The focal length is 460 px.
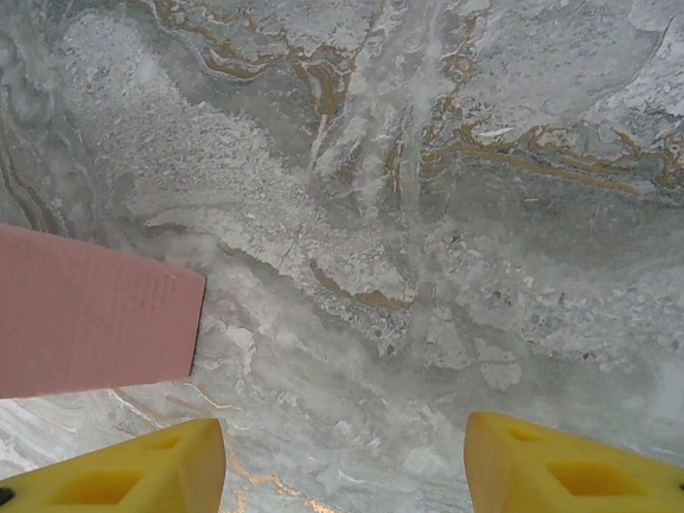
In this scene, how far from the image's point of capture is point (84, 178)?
216 mm

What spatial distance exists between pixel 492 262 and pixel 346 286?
0.050 meters

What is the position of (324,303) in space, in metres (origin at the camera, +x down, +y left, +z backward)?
(0.017, 0.006, -0.165)

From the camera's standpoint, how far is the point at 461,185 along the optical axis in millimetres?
156

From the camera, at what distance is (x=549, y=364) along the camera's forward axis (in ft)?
0.452

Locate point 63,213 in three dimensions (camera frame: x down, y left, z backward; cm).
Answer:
(-2.0, 13.2, -21.7)

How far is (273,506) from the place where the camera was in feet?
0.520

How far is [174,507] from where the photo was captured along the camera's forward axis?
69 mm

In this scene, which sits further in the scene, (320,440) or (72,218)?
(72,218)

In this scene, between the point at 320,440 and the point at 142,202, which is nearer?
the point at 320,440

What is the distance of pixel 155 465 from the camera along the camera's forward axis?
7.1 cm

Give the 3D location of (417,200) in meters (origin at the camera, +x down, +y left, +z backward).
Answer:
(-0.019, -0.026, -0.160)

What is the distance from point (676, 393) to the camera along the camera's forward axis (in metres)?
0.126

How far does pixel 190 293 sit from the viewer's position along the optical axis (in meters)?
0.175

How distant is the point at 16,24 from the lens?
0.835ft

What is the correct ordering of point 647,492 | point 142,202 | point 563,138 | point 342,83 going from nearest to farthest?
point 647,492 < point 563,138 < point 342,83 < point 142,202

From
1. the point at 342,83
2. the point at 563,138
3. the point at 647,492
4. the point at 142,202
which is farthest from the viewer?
the point at 142,202

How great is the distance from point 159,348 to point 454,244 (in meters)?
0.108

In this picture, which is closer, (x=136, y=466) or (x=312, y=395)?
(x=136, y=466)

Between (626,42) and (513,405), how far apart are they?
0.391 feet

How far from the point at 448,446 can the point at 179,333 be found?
4.03 inches

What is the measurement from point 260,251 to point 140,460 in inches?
4.35

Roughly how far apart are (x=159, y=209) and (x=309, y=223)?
0.072 metres
